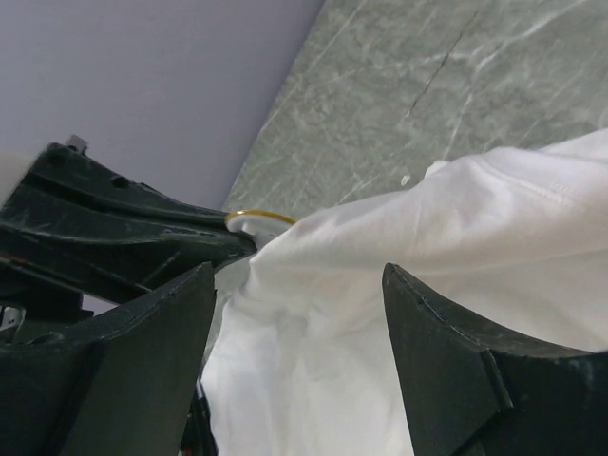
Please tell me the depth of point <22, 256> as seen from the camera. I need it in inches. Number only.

7.3

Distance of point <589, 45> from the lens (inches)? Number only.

9.8

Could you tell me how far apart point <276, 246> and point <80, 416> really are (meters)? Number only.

0.123

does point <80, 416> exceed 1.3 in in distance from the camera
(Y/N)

Y

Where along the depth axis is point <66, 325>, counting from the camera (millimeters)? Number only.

287

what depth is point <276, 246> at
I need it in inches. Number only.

7.2

